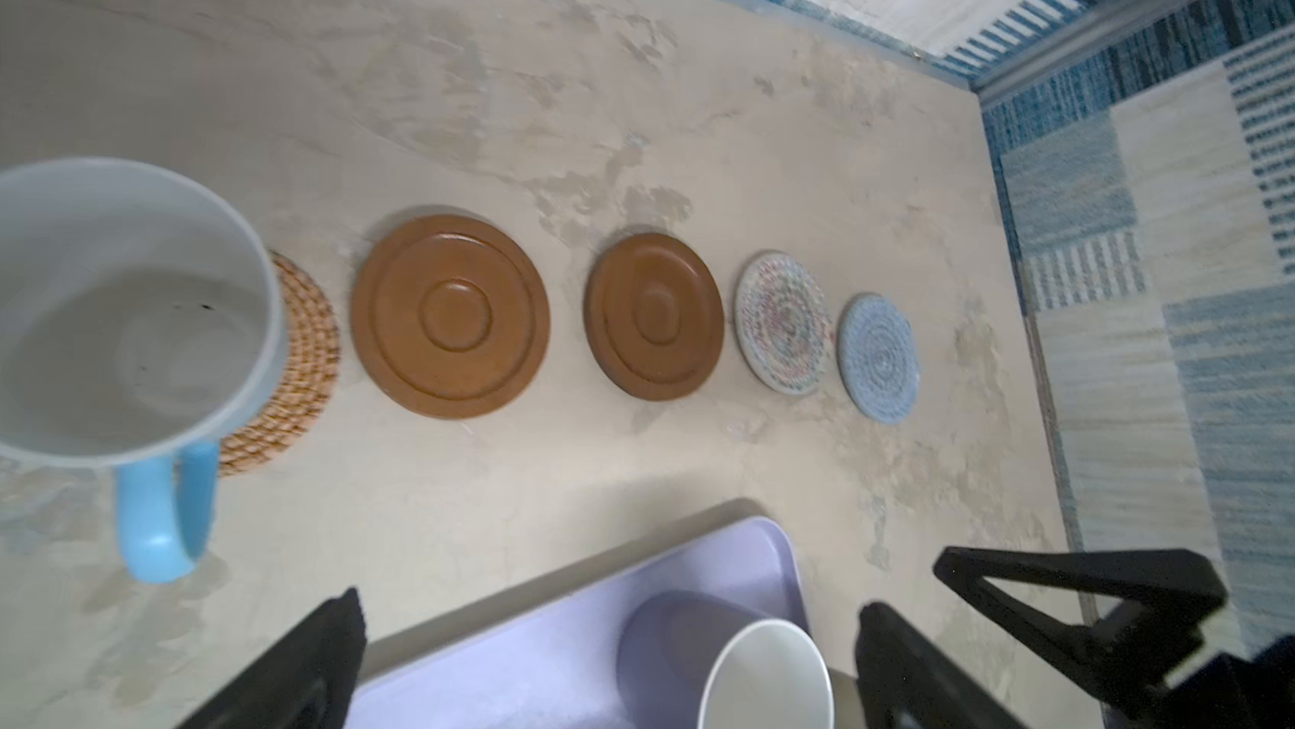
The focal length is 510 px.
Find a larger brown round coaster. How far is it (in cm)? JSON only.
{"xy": [449, 307], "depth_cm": 29.1}
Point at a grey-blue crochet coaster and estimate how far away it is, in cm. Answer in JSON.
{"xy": [877, 345], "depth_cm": 45.9}
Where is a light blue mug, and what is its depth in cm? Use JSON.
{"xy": [118, 233], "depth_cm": 18.0}
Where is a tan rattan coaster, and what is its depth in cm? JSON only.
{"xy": [281, 421], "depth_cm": 24.7}
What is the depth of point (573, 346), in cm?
32.9
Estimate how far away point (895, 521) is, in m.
0.440
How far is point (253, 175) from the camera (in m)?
0.264
